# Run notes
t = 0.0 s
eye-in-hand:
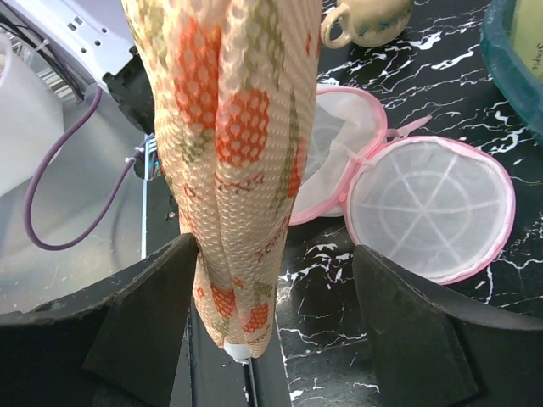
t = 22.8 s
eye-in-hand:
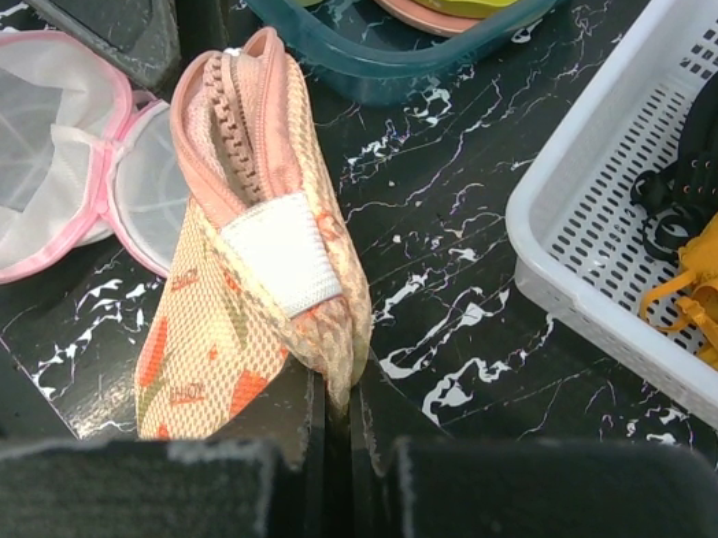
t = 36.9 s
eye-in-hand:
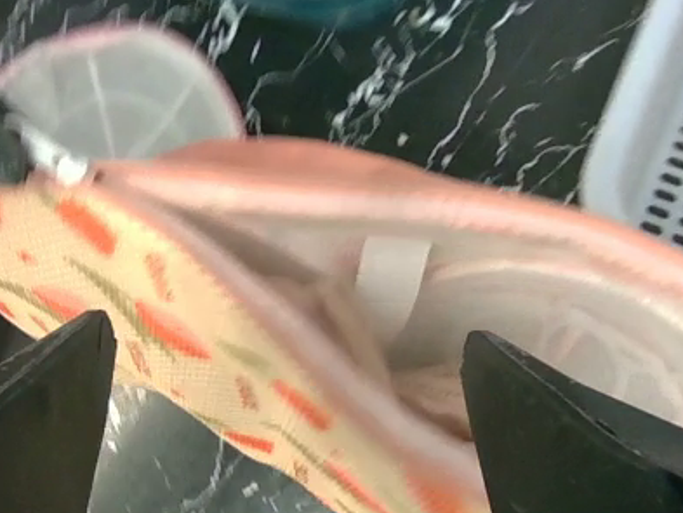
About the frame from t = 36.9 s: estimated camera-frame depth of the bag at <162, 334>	0.206m
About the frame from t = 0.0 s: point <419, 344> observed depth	0.080m
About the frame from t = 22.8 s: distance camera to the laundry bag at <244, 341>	0.173m
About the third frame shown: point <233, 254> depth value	0.190m
